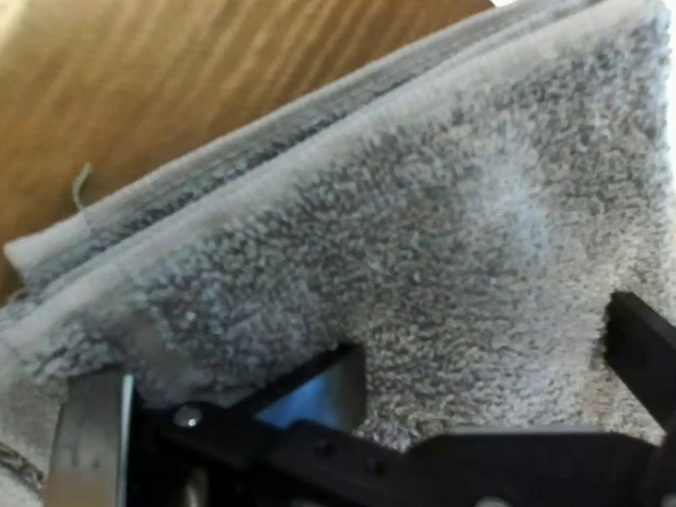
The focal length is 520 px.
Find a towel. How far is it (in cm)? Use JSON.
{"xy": [436, 233], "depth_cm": 12.3}
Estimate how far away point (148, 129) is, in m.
0.110
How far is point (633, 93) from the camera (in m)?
0.125
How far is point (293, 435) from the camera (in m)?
0.087
